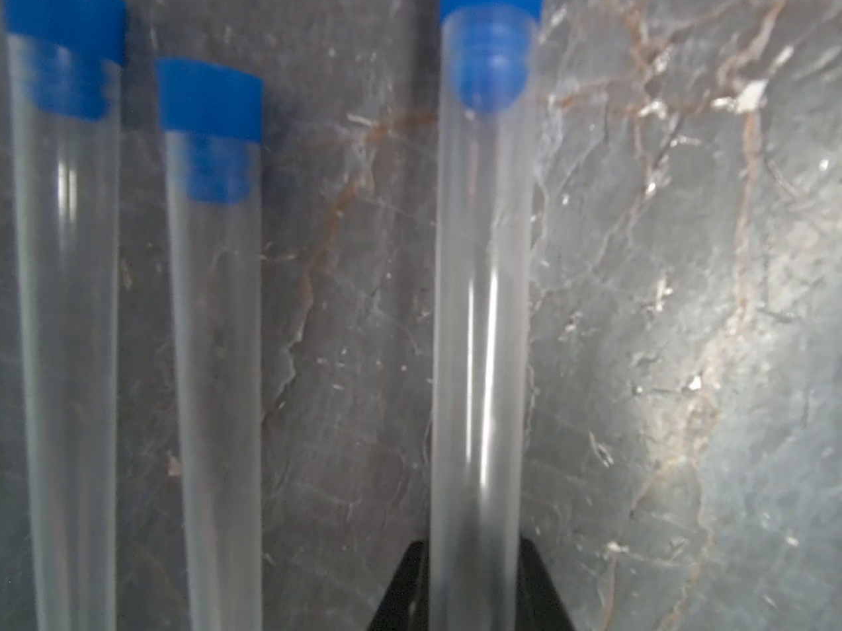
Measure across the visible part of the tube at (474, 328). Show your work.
True span ~ 1.8 cm
Endpoints: (434, 328), (527, 330)
Apparent span = sqrt((527 - 434)**2 + (330 - 328)**2) = 93 px
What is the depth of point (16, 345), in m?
0.100
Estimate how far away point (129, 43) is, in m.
0.083
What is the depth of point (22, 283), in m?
0.096
